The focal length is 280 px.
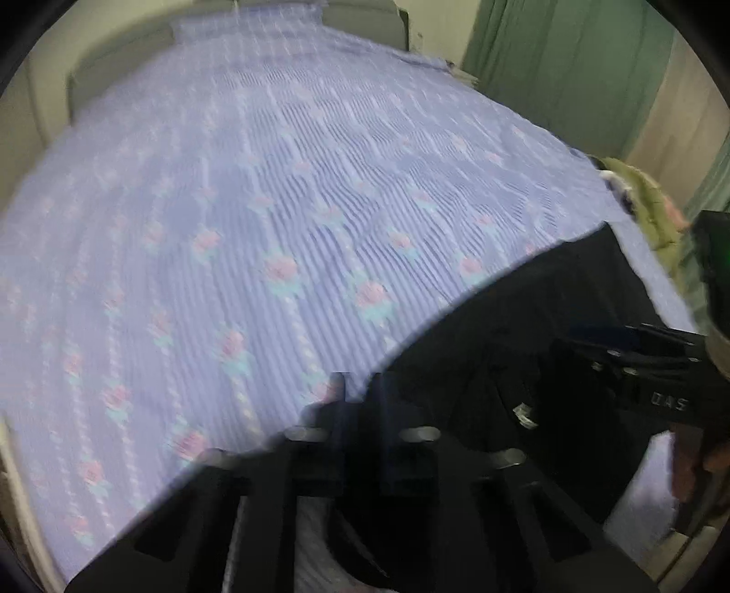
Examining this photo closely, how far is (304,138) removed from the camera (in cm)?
29.0

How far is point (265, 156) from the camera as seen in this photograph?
10.38 inches

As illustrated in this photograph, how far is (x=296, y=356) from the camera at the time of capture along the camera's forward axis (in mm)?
167

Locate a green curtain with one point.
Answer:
[548,59]

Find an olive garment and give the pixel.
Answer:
(648, 205)

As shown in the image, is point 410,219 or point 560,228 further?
point 560,228

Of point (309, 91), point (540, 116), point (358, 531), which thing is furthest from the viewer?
point (540, 116)

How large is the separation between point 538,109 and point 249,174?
179.0 cm

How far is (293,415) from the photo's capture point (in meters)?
0.152

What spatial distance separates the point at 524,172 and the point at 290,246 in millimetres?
395

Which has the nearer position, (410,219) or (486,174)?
(410,219)

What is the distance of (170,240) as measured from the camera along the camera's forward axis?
0.641 feet

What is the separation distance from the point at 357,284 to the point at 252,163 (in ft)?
0.619

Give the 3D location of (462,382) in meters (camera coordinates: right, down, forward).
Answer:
(0.061, 0.043, 0.156)

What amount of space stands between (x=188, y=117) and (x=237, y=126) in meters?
0.138

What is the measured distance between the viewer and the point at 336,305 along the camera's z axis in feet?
0.611

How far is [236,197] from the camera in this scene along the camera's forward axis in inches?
8.93

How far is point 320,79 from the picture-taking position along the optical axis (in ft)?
1.380

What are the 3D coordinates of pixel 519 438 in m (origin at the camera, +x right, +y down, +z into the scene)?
(0.102, 0.082, 0.146)
